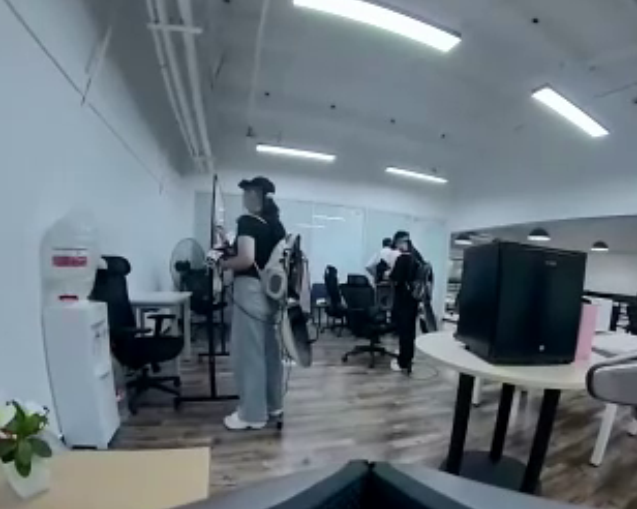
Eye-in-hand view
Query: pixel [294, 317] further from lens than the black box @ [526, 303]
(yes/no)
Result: yes
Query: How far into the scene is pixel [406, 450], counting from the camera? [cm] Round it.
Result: roughly 159 cm
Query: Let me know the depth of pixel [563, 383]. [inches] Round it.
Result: roughly 31 in
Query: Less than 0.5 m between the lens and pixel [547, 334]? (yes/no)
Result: no
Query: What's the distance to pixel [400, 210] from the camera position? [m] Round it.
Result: roughly 5.62 m
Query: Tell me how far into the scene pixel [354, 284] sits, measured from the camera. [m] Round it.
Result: roughly 3.87 m
